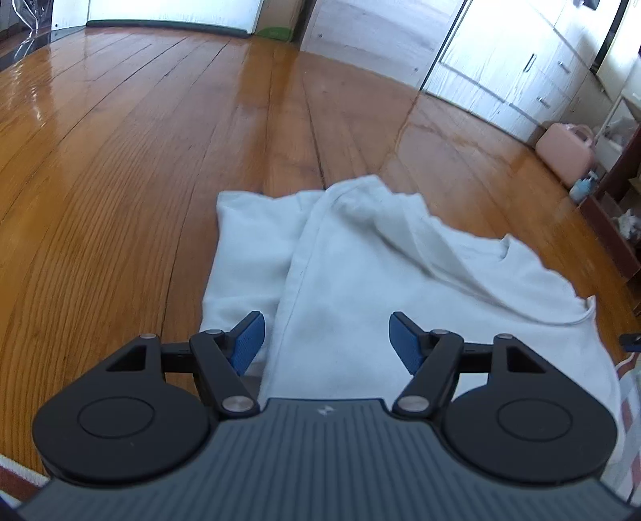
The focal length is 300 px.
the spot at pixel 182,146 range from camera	318 millimeters
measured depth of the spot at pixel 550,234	554 millimeters
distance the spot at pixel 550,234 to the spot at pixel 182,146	748 millimeters
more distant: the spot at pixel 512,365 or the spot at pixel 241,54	The spot at pixel 241,54
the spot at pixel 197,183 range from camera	286 millimeters
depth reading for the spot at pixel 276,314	196 millimeters
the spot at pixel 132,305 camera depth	185 millimeters
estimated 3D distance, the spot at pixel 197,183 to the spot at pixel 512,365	307 millimeters
